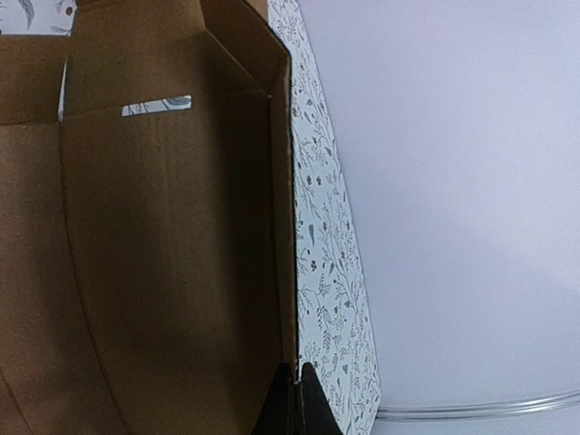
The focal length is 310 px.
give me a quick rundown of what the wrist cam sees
An open brown cardboard box takes up the left side, with dark gripper tips at the bottom edge. Next to it is a light patterned surface, then a plain pale area on the right with a shiny metallic strip near the bottom right.
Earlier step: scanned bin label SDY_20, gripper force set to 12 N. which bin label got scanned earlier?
SDY_20
Distance from the box at (x=164, y=255) to the spot at pixel (x=285, y=415)? Roughly is fine.
Approx. 10 cm
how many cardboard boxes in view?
just one
Is the box at (x=164, y=255) nearer to the point the photo was taken from than the spot at pixel (x=443, y=256)? Answer yes or no.
Yes
Is the spot at pixel (x=408, y=137) less than 100 cm out from the lens? Answer yes or no.
Yes
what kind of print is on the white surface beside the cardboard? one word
floral
From where this photo was taken, how far away is the spot at pixel (x=112, y=22)? Roughly is fine.
Approx. 13 cm
